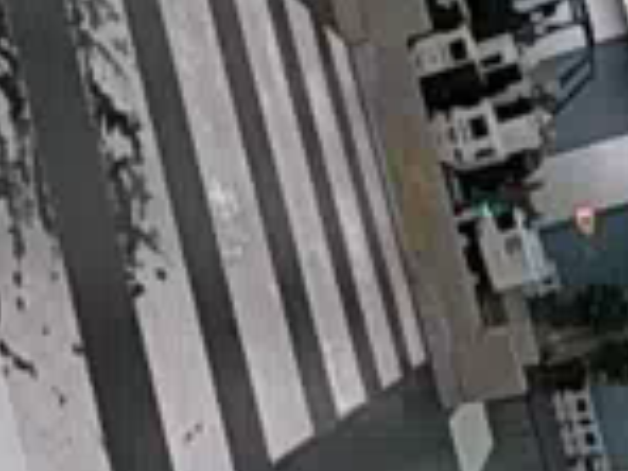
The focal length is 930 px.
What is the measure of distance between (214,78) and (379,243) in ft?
8.20

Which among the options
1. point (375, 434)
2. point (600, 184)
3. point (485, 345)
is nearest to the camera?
point (375, 434)

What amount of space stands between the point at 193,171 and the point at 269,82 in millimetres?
1330

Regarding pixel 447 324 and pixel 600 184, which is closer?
pixel 447 324

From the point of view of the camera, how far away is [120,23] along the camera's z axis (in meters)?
2.87

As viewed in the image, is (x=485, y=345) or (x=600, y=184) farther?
(x=600, y=184)

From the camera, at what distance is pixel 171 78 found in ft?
10.37

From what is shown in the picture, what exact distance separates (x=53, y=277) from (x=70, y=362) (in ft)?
0.67

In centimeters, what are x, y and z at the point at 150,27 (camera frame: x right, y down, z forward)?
(-55.9, -70.5, 310.9)

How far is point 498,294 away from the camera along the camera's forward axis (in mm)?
9697

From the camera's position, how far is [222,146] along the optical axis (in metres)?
3.50

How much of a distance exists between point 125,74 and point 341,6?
12.877ft

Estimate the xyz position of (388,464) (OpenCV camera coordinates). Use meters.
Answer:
(0.348, 1.132, 4.627)

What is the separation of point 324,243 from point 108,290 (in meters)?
2.32

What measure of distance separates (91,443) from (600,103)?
1385.3cm

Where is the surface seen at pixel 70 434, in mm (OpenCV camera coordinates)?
(-542, 444, 1977)

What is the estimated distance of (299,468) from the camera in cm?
338.1

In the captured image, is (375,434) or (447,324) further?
(447,324)

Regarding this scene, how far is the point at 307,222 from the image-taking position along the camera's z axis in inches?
172.62

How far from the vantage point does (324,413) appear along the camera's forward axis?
386.4 centimetres

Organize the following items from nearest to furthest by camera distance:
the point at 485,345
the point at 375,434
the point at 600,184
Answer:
1. the point at 375,434
2. the point at 485,345
3. the point at 600,184

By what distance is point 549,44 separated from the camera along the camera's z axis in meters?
14.01

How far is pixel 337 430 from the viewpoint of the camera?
3984 mm
